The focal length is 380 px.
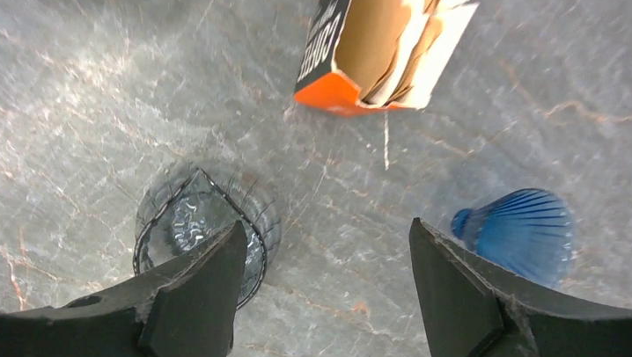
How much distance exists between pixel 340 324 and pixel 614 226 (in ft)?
1.068

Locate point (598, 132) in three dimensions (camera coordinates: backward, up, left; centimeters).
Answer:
(-38.6, 4.9, -29.8)

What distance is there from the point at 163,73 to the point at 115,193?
10.1 cm

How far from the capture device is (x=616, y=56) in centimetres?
37.8

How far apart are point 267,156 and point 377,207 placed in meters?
0.110

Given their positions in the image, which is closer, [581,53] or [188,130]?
[188,130]

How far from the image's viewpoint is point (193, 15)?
0.977 ft

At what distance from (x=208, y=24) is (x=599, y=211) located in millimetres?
435

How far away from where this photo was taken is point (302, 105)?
32.2cm

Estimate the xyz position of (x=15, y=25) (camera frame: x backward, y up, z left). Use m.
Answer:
(-0.277, 0.108, 0.211)

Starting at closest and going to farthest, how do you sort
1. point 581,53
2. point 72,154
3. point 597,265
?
1. point 72,154
2. point 581,53
3. point 597,265

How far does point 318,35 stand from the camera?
259 mm

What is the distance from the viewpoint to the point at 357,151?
337 mm

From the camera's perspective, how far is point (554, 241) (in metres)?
0.307

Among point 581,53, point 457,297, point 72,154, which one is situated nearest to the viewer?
point 457,297

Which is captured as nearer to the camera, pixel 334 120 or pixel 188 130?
pixel 188 130

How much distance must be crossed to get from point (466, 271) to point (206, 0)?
0.288 m

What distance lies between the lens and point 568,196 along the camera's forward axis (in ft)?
1.274

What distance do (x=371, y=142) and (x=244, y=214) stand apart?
5.01 inches

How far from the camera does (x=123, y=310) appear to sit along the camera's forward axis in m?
0.067

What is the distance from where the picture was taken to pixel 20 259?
29.5 centimetres

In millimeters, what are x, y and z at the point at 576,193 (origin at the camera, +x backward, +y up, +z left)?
(-390, -16, -278)
